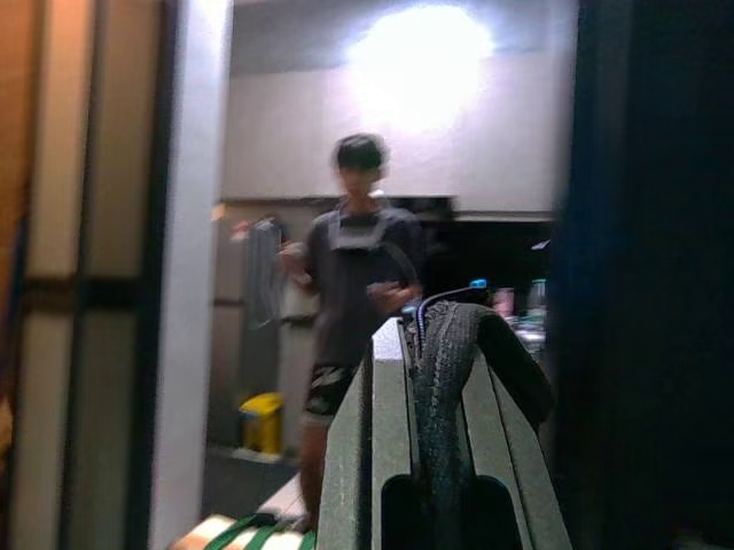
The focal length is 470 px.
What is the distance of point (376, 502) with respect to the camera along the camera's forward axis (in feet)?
0.21

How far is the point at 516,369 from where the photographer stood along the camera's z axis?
0.314ft

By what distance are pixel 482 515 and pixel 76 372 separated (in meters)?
1.07

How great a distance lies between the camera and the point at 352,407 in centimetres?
8.0

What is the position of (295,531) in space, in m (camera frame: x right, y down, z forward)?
(-0.078, 0.284, 0.498)

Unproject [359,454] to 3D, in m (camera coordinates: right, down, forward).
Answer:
(-0.001, 0.029, 0.073)

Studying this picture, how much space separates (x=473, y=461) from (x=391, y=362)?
1.01 inches

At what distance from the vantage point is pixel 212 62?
1.24 metres

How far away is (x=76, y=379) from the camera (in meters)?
0.93

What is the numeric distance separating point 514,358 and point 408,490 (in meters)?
0.04

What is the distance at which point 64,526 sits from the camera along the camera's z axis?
93.6 cm

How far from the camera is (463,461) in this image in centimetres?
7.0

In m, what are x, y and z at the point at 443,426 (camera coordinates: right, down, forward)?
(0.012, 0.025, 0.074)

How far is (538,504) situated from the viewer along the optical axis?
64 millimetres

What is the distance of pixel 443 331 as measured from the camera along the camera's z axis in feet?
0.28

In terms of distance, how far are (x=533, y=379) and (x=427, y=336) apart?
0.03 meters
